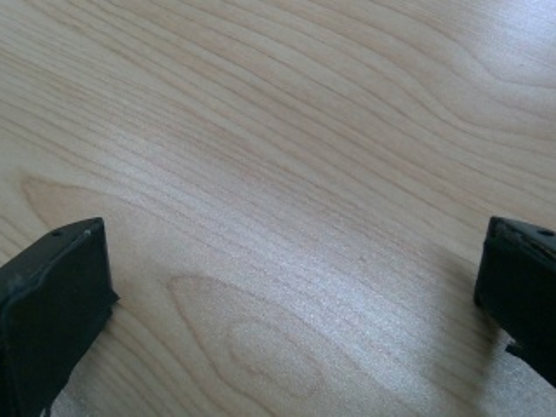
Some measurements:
camera range to the surface at (145, 310) ... 3.7 inches
camera range gap the surface at (442, 73) over the surface at (263, 364) ... 1.8 inches
sensor-to-surface at (214, 183) distance ... 4.4 inches
depth to the surface at (391, 296) ... 3.9 inches
d(the surface at (442, 73), the surface at (391, 296)) ... 3.3 inches
the surface at (449, 110) depth estimate ... 5.0 inches
distance the surface at (145, 310) to the surface at (214, 183) ... 1.6 inches
